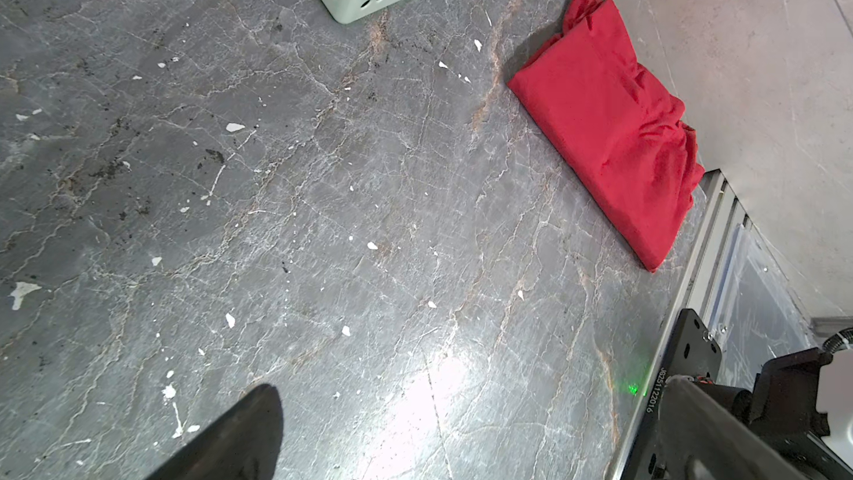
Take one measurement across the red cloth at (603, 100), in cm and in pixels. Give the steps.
Physical size ≈ 22.2 cm
Edges: (555, 36), (687, 212)
Size in the image = √((687 - 555)² + (212 - 36)²) = 220 px
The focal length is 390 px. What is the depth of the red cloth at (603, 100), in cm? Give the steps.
Depth = focal length · physical size / size in the image = 390 · 22.2 / 220 = 39.4 cm
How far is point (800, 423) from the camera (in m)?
0.248
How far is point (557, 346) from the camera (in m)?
0.323
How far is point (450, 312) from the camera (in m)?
0.280
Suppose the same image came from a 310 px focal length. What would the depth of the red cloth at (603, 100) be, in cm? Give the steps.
Depth = focal length · physical size / size in the image = 310 · 22.2 / 220 = 31.3 cm
